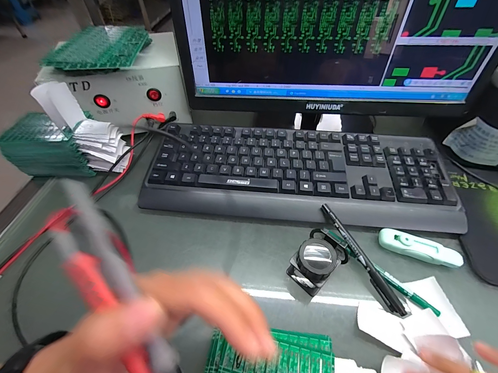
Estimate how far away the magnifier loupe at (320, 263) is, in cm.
25.3
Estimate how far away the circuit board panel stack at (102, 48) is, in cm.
36.0
